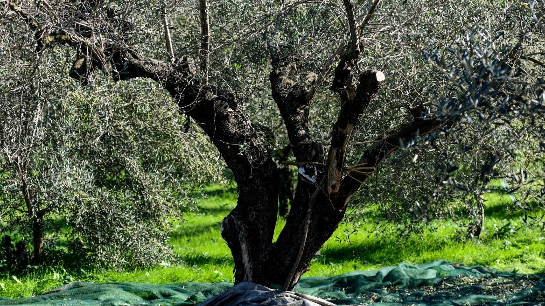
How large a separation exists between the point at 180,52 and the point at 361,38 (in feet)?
10.8

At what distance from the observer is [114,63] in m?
10.5

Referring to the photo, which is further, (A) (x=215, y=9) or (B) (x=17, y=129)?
(A) (x=215, y=9)

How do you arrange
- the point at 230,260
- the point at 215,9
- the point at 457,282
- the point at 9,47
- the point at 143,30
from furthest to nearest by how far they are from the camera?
the point at 230,260 > the point at 457,282 > the point at 215,9 > the point at 143,30 > the point at 9,47

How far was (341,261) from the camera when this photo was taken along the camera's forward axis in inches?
734

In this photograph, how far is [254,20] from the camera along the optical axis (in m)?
10.4

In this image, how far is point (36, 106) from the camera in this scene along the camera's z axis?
8.99 m

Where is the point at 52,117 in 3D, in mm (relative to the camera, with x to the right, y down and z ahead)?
(-3116, -504, 14531)

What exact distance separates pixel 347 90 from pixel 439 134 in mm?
2851

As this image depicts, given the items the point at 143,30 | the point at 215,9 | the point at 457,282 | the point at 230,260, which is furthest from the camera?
the point at 230,260

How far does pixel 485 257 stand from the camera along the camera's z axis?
18.2 meters

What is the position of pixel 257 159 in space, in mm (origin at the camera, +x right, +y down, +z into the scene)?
(-153, 65, 10680)

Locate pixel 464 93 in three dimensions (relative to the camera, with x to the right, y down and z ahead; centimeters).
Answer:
(118, -36, 634)

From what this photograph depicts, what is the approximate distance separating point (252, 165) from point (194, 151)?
22.4 feet

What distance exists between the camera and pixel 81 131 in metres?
15.4

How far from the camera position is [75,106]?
15.2 m

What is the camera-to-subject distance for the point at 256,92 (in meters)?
11.8

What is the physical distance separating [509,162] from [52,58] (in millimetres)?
6832

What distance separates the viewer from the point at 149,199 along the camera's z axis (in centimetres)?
1662

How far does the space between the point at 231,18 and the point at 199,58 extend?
1.43m

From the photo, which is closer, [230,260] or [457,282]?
[457,282]

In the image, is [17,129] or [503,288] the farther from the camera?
[503,288]

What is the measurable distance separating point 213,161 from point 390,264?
3799mm
